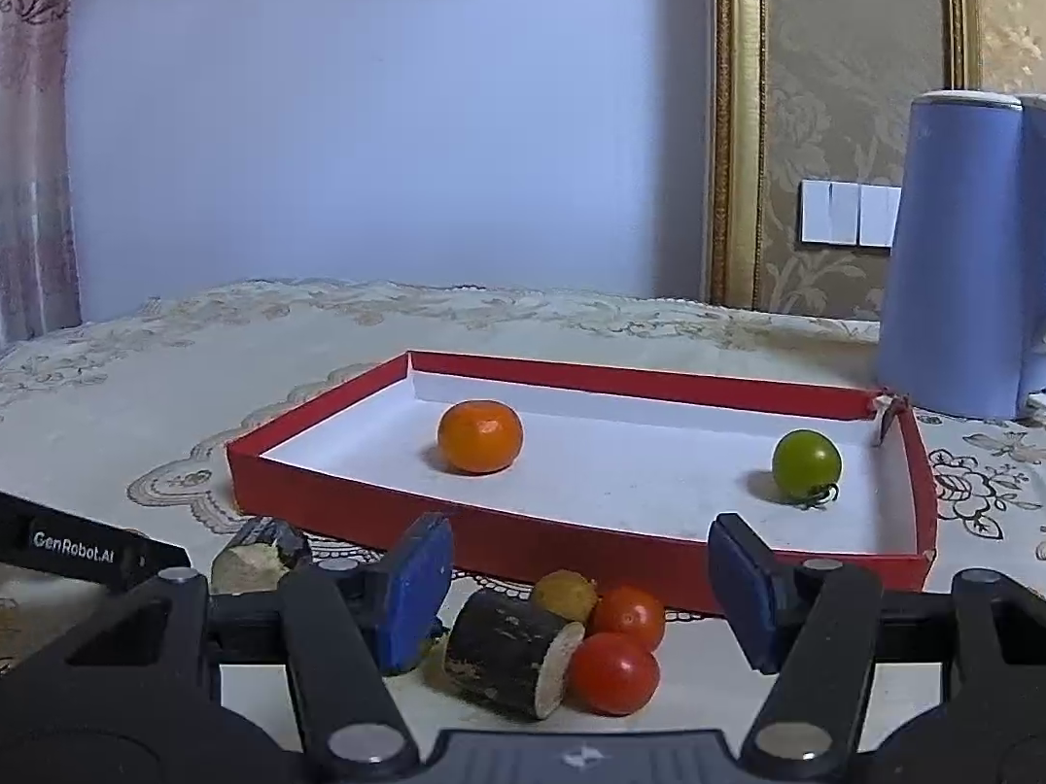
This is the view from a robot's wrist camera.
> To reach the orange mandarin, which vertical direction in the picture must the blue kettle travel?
Down.
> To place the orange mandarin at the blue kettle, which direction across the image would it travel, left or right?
Right.
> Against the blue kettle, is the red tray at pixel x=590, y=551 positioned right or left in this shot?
Left.
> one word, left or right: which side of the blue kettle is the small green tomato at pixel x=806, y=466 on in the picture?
Left.
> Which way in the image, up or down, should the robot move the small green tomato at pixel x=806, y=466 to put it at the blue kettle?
Up.
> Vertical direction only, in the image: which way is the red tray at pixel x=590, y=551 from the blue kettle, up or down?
Down.
